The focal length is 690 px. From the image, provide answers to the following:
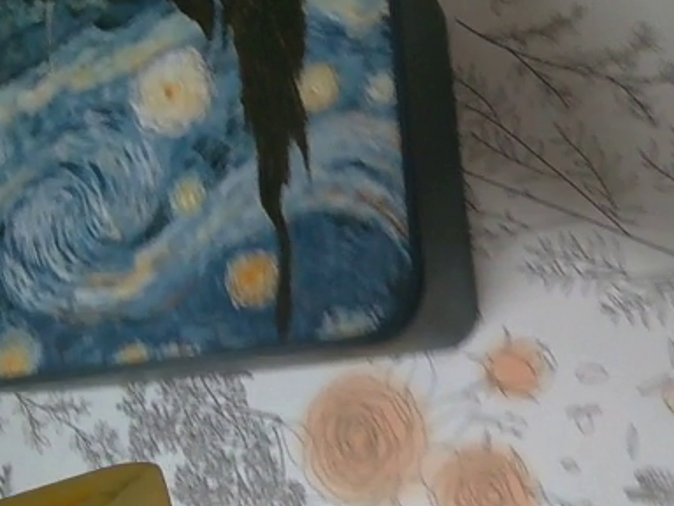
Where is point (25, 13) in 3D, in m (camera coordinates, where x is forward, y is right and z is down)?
(0.202, -0.087, -0.067)

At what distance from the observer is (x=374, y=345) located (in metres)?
0.151

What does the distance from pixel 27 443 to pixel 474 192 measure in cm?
18.9

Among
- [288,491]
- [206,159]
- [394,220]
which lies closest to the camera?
[394,220]

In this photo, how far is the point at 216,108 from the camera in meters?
0.172

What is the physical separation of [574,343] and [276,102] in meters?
0.112

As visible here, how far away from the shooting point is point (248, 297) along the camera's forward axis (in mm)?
160

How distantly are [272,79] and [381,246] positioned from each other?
5.1 cm

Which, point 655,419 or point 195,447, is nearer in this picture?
point 655,419

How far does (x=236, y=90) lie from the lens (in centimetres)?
17.1

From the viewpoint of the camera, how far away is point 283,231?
16.0cm

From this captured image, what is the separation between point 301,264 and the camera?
156 millimetres

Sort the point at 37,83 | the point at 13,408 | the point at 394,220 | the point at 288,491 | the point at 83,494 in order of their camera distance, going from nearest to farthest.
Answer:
the point at 83,494, the point at 394,220, the point at 37,83, the point at 288,491, the point at 13,408

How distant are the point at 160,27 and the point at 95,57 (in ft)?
0.067

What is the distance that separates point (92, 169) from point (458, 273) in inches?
3.96

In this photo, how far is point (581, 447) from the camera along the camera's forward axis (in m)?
0.196

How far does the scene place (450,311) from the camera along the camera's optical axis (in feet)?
0.580

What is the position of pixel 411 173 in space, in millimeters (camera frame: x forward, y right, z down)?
(150, 17, -18)

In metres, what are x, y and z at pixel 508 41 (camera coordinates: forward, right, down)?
(0.225, 0.058, -0.072)

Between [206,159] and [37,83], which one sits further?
[37,83]

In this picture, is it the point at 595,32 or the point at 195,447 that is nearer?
the point at 595,32

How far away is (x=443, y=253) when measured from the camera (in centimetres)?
17.1

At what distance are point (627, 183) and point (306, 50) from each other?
107 mm
